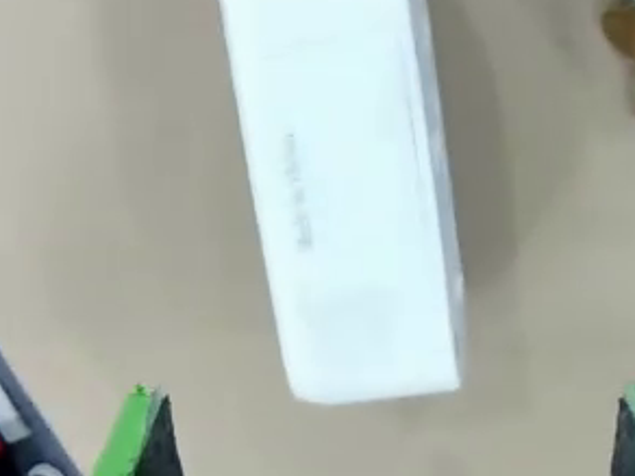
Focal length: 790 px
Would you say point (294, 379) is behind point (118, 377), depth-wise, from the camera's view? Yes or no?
No.
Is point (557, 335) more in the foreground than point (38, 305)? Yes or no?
Yes.
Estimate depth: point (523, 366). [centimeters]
27.4 cm.
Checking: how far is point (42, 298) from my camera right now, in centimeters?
31.0 cm.
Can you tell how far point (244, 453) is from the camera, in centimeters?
30.9 cm.
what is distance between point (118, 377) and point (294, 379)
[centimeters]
12.0 cm.
